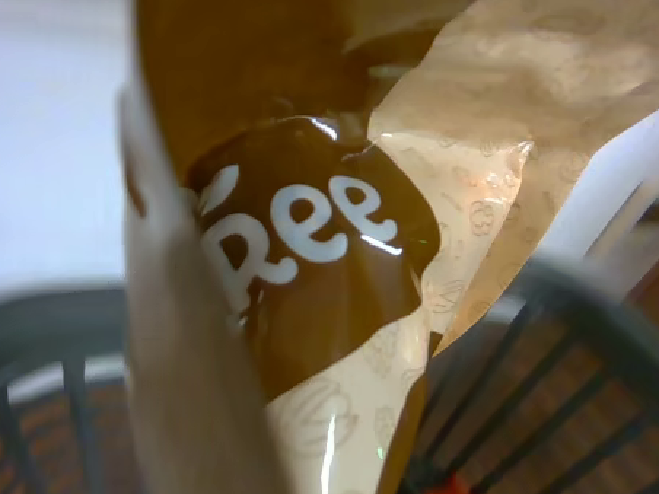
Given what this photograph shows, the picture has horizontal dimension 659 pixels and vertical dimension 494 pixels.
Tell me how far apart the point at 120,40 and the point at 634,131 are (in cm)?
53.7

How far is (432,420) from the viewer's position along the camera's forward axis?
0.453 m

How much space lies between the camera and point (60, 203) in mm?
344

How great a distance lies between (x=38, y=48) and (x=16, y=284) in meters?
0.191

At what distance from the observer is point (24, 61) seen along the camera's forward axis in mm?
281

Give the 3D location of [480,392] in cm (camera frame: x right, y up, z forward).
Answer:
(13.6, -13.2, 42.9)

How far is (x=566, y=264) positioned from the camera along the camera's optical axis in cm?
67.3

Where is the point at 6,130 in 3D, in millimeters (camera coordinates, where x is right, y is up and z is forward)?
(-210, 76, 300)

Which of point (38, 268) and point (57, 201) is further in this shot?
point (38, 268)

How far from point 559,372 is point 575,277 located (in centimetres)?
7.6

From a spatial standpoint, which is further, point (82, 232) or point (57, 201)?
point (82, 232)

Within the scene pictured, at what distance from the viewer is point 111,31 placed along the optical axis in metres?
0.291

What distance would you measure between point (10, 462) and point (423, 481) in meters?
0.357

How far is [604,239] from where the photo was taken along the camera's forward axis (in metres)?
0.665

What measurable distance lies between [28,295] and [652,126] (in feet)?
2.059

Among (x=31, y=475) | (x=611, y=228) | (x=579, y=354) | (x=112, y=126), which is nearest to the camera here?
(x=31, y=475)

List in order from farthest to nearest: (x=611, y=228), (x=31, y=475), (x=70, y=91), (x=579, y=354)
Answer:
(x=611, y=228) > (x=579, y=354) > (x=70, y=91) > (x=31, y=475)

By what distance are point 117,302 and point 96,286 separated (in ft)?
0.049

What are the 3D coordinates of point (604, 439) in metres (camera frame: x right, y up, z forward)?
(0.200, -0.140, 0.345)

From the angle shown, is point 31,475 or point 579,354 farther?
point 579,354

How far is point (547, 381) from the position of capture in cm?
38.4

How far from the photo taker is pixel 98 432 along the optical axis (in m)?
0.079

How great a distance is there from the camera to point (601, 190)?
589 millimetres
